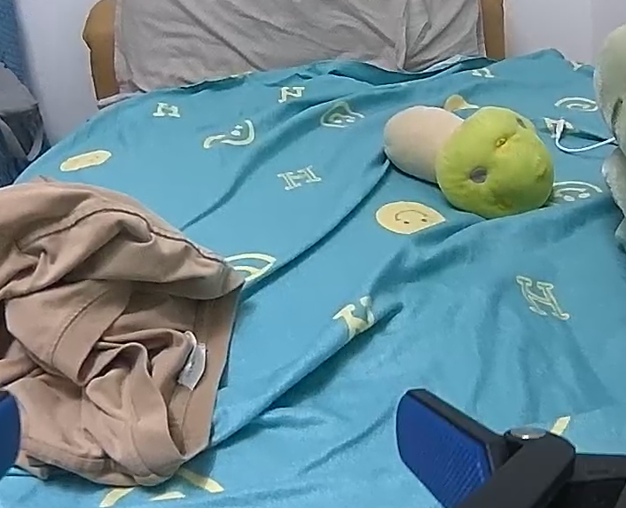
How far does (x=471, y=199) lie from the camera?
59.9 cm

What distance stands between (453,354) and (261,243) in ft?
0.681

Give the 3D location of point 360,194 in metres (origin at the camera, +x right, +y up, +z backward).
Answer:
(0.045, 0.056, -0.625)

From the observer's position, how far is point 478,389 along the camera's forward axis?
0.371 m

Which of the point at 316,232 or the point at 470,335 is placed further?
the point at 316,232

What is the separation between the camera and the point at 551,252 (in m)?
0.533

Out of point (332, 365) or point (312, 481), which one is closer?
point (312, 481)

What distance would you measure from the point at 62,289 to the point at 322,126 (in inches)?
21.09

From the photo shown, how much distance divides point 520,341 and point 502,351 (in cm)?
1.7

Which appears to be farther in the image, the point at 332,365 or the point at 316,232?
the point at 316,232

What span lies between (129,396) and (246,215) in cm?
29.2

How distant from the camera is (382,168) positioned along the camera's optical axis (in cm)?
68.7

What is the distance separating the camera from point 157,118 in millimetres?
928

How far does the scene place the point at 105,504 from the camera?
0.985 ft

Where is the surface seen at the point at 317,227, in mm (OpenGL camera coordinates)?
(4, 23, -566)

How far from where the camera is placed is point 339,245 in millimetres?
538

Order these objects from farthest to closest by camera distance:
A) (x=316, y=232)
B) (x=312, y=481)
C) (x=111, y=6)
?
(x=111, y=6)
(x=316, y=232)
(x=312, y=481)

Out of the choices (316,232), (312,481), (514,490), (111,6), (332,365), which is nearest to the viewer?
(514,490)

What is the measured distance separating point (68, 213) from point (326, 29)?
0.892 m

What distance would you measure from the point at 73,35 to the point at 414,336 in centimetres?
119.7

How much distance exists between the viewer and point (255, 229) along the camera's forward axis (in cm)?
57.3

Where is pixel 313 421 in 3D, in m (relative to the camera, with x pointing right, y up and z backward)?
(0.002, -0.089, -0.344)

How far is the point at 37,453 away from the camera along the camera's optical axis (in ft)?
1.020
